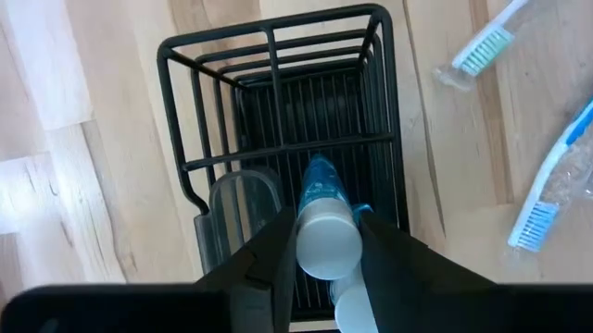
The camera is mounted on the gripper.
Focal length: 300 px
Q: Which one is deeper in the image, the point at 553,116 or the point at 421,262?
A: The point at 553,116
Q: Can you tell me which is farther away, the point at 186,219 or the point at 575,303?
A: The point at 186,219
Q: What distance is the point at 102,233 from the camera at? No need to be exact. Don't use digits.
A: Twenty-five centimetres
